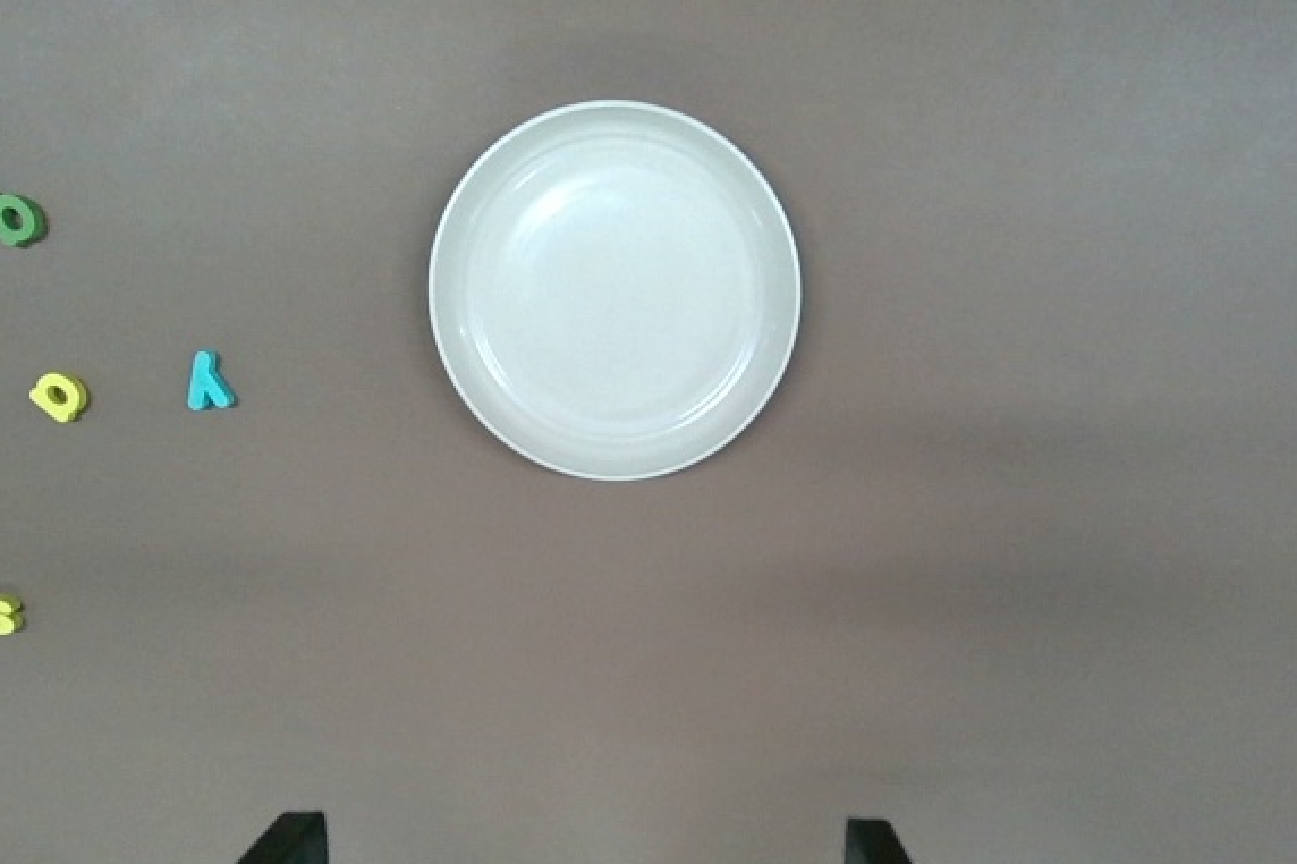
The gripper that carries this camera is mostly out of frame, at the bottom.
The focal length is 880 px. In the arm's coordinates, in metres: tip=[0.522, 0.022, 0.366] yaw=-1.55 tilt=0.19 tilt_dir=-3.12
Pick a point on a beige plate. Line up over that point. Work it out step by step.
Beige plate: pixel (617, 289)
Going straight down, the gripper lands at: (626, 434)
Offset right in the image: about -0.003 m
Offset up in the image: about 0.081 m
Image right, in the arm's axes = (cos(yaw), sin(yaw)) = (cos(-1.55), sin(-1.55)) = (0.021, -1.000)
Image up, in the arm's axes = (-sin(yaw), cos(yaw)) = (1.000, 0.021)
Move = offset right * image right + offset up * image up = -0.003 * (0.021, -1.000) + 0.081 * (1.000, 0.021) = (0.081, 0.005) m
Goal = tip + move = (0.522, 0.022) + (0.081, 0.005) = (0.603, 0.027) m
Distance to move = sqrt(0.081^2 + 0.005^2) = 0.081 m
Already lined up (within 0.02 m)? 0.081 >= 0.02, so no
